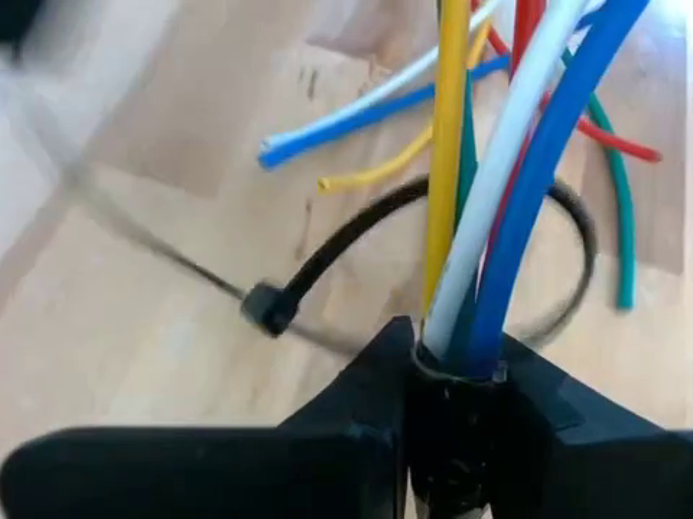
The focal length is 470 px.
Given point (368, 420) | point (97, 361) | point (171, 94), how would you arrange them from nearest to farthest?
point (368, 420) → point (97, 361) → point (171, 94)

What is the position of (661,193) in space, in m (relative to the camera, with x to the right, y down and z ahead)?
(0.137, -0.029, 0.191)

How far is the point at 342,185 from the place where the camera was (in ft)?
0.602

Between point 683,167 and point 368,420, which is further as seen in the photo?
point 683,167

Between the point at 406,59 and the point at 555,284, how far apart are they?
12.1 centimetres

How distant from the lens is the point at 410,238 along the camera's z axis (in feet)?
0.579

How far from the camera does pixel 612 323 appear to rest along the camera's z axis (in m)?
0.167

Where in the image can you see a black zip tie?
(352, 231)

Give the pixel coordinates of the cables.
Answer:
(497, 173)

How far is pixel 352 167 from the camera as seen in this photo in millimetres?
187

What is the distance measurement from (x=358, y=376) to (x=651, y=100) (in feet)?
0.732

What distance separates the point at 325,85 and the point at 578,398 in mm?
174

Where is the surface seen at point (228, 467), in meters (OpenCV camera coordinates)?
(-0.009, 0.015, 0.035)

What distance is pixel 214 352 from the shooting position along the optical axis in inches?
6.14

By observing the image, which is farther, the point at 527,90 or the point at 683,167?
the point at 683,167

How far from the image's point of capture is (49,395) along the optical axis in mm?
148

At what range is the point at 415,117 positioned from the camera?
19.9 centimetres

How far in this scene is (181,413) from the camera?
0.485ft

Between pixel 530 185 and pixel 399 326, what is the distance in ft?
0.144
